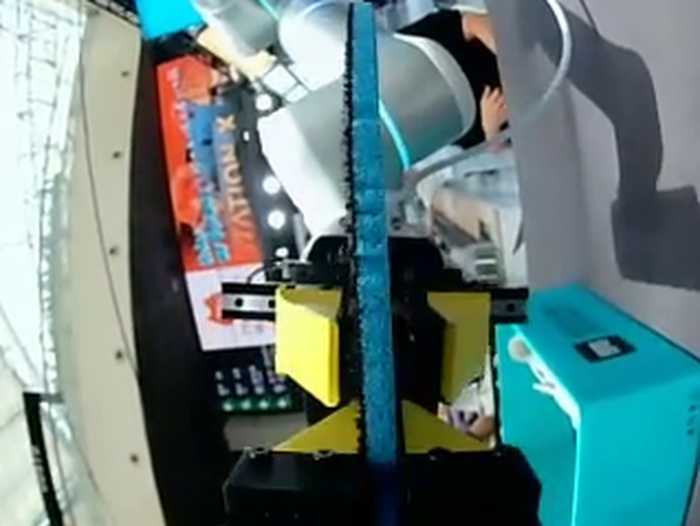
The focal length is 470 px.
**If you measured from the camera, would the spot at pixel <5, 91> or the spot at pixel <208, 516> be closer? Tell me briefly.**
The spot at pixel <5, 91> is nearer.

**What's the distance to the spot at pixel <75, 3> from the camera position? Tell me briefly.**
14.9ft.

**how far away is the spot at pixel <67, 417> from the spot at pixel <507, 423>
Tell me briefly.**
Straight line: 20.3ft.

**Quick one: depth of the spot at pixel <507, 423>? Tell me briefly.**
It's 2.4ft away.

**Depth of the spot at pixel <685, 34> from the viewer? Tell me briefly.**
I'd say 0.9ft.

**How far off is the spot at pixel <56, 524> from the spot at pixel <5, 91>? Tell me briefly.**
Around 17.5ft, point to point.

